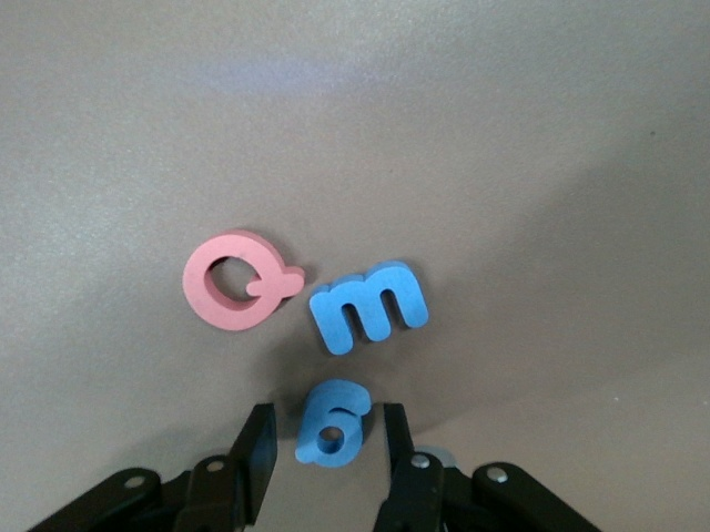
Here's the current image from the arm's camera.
| 3D dist the point at column 20, row 456 to the small blue letter at column 331, row 422 | 12.1 cm |
| Distance (the point at column 98, row 430, the point at column 459, row 136) | 16.9 cm |
| depth to the point at column 20, row 456 | 16.3 cm |
| the point at column 361, row 244 / the point at column 659, row 200 distance | 10.4 cm |
| camera depth of the point at column 246, row 144 | 13.6 cm |
| the small blue letter at column 331, row 422 depth from viewpoint | 15.6 cm |
